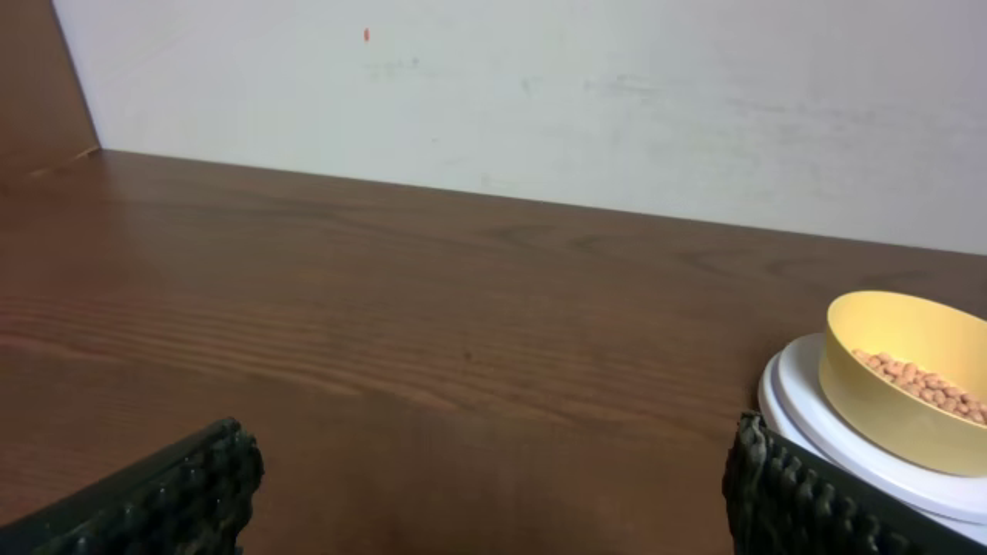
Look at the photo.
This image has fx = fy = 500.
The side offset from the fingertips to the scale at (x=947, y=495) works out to 229 millimeters right.
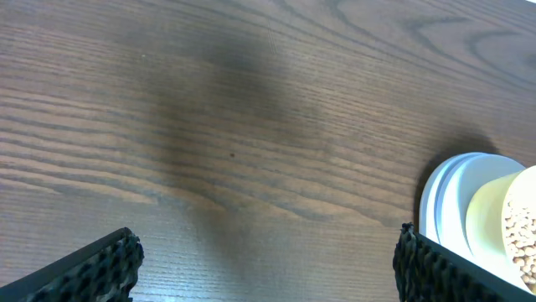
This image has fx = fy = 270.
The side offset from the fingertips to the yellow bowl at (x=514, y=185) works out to 206 millimeters right.
